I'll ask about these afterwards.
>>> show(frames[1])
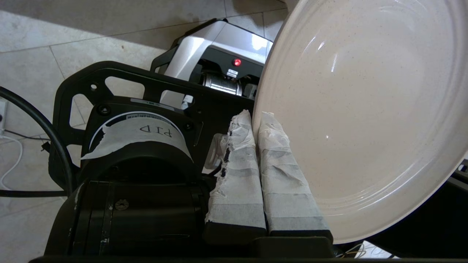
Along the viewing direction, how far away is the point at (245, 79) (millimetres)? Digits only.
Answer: 986
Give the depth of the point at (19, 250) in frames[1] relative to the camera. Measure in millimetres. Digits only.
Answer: 1196
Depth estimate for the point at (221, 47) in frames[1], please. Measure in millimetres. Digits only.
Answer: 861
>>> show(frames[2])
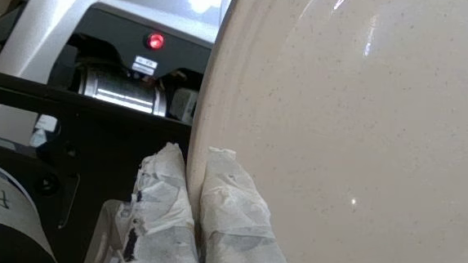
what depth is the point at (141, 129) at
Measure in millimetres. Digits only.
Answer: 266
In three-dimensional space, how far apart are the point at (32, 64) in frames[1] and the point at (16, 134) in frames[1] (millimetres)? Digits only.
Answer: 302
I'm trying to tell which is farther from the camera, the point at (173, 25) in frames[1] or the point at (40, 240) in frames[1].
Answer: point at (40, 240) in frames[1]
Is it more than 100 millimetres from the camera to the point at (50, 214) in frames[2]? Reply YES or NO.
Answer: YES
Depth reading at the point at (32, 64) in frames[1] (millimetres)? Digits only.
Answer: 898
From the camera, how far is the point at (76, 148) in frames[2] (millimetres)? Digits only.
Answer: 253
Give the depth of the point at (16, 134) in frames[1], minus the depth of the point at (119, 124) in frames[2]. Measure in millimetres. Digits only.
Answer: 702
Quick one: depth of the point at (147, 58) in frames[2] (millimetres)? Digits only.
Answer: 936
